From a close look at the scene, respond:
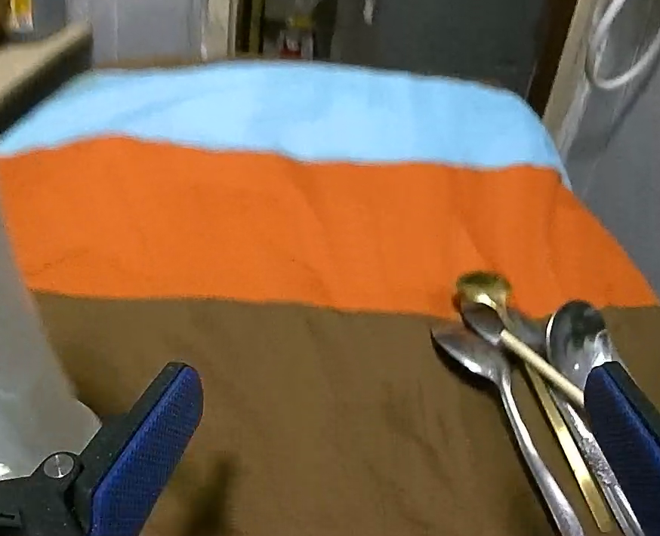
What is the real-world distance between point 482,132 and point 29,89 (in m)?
0.57

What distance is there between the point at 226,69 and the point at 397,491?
1.280ft

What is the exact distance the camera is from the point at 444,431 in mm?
174

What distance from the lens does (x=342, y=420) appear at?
17.6 cm

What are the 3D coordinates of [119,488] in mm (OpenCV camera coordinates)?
(-40, 41, 74)

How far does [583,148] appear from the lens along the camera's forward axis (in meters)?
0.90

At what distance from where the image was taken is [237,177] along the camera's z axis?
302mm

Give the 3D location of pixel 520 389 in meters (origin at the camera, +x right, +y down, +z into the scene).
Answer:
(0.084, 0.056, 0.191)

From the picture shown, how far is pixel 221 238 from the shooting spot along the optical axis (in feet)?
0.84

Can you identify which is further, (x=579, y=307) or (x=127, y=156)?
(x=127, y=156)

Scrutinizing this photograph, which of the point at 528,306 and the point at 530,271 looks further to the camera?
the point at 530,271

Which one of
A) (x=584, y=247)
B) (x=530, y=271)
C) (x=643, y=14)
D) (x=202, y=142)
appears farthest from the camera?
(x=643, y=14)

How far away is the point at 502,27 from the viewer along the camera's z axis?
3.494ft

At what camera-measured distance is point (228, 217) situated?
0.885 feet

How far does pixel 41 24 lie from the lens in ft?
1.79

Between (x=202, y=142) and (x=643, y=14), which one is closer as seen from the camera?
(x=202, y=142)

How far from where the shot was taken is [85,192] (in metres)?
0.27

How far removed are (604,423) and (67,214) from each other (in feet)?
0.94

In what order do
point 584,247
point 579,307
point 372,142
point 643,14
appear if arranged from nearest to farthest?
point 579,307 < point 584,247 < point 372,142 < point 643,14

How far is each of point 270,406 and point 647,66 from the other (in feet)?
3.15

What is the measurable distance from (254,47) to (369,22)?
69.1cm

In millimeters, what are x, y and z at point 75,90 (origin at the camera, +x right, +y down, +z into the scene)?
(-249, -161, 371)

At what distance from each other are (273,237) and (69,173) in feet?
0.52
